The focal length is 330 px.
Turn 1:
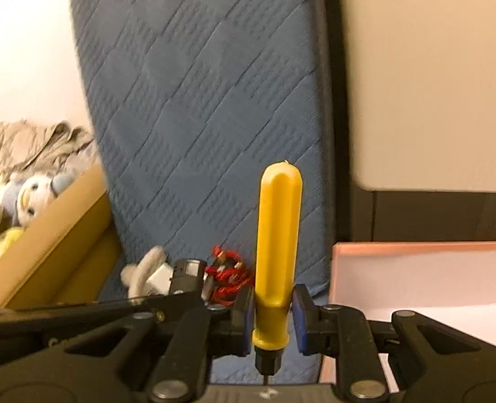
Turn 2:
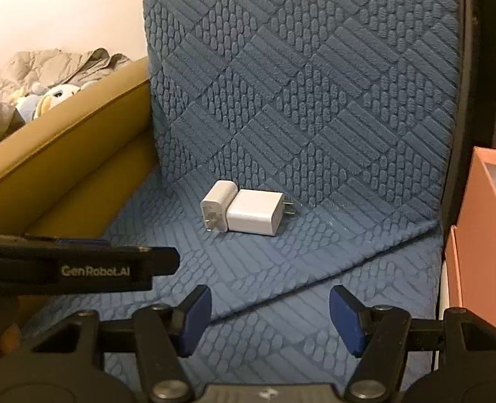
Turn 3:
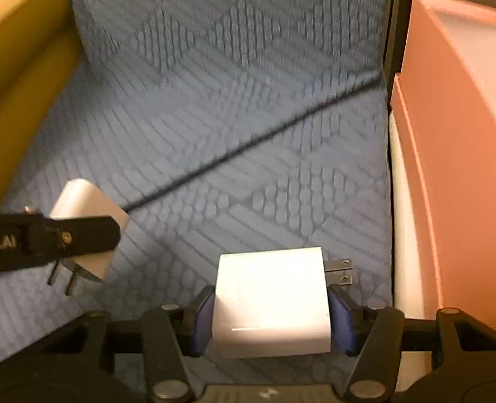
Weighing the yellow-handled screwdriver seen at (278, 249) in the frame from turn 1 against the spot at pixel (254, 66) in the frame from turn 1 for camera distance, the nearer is the yellow-handled screwdriver seen at (278, 249) in the frame from turn 1.
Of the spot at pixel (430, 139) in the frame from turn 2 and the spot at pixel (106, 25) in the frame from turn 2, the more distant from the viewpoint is the spot at pixel (106, 25) in the frame from turn 2.
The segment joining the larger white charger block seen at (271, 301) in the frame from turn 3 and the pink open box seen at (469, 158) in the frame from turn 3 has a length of 11.4 cm.
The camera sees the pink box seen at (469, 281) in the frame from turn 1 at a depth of 35.2 cm.
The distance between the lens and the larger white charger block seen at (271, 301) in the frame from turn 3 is 12.0 cm.
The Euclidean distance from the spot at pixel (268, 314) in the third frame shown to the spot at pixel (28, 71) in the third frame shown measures 35.3 cm.
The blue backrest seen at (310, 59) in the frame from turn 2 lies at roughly 29.5 cm from the camera.
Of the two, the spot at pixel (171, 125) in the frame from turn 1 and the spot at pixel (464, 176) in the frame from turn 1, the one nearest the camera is the spot at pixel (464, 176) in the frame from turn 1.
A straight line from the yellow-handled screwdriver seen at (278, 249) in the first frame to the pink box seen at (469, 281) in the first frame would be 37.3 cm long.
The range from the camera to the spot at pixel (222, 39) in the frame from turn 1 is 35.0 cm.
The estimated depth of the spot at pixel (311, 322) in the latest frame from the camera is 11.0 cm.
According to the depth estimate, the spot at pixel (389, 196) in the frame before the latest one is 31.6 cm from the camera.
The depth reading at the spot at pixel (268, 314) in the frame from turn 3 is 11.6 cm.
